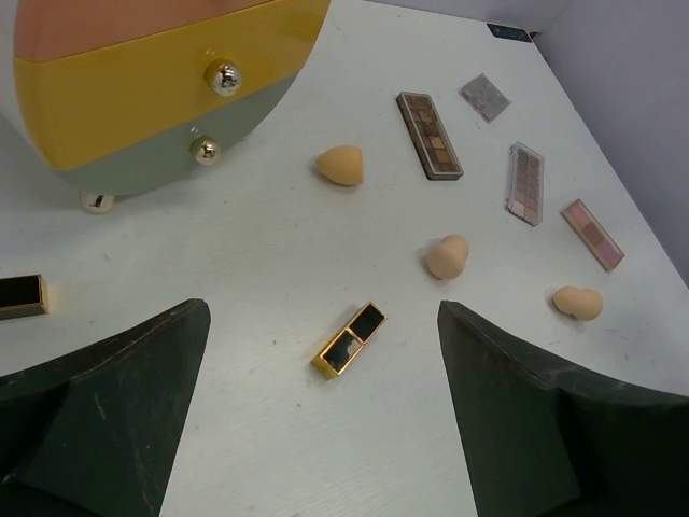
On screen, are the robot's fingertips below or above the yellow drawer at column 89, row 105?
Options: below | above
below
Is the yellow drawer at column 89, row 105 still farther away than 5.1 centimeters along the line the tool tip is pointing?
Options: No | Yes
Yes
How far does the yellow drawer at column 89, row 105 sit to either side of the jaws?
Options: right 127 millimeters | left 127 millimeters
left 127 millimeters
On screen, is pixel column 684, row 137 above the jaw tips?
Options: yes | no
yes
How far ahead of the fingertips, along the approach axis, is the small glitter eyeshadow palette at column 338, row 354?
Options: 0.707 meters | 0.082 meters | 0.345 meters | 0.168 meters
0.082 meters
